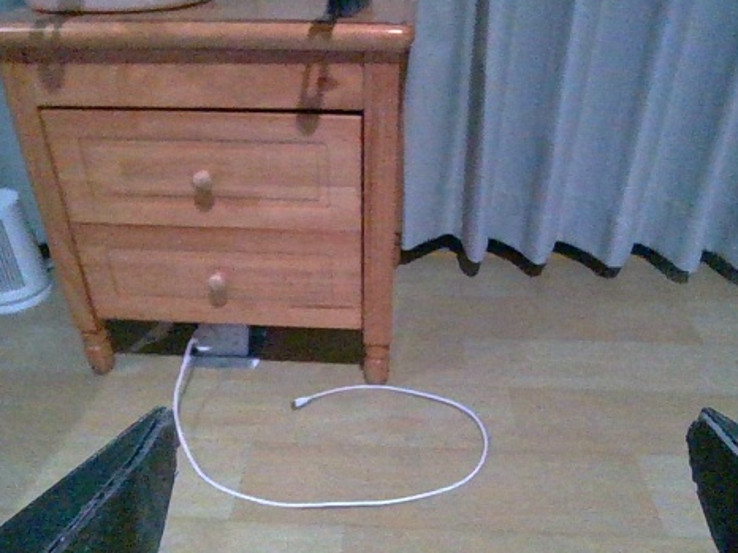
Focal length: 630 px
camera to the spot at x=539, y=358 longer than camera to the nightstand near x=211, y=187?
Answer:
yes
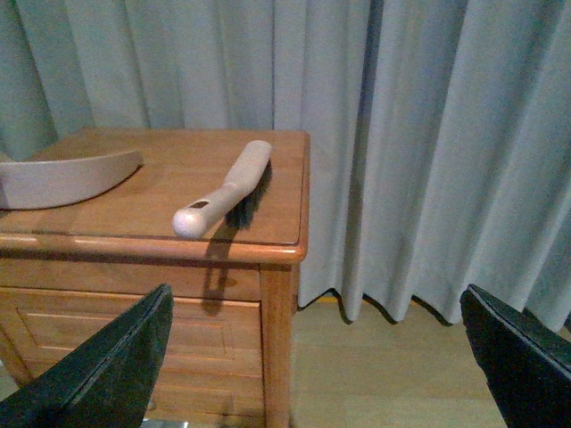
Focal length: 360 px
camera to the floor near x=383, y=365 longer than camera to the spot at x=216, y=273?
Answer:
yes
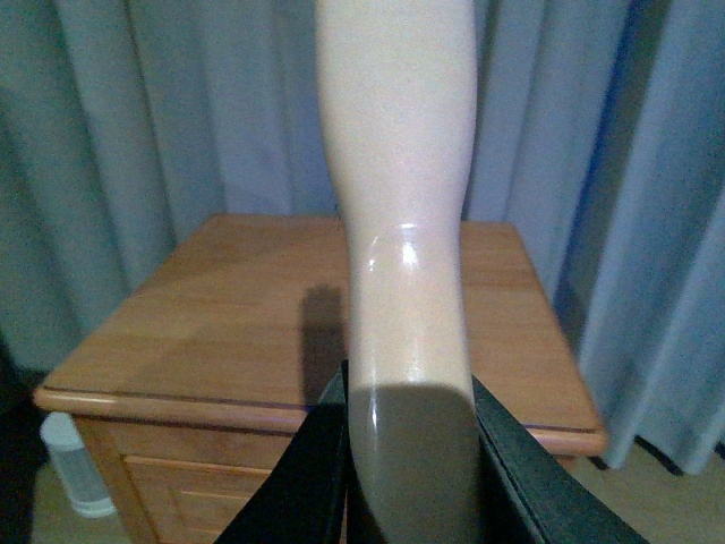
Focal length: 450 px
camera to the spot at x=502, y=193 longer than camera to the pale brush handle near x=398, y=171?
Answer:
yes
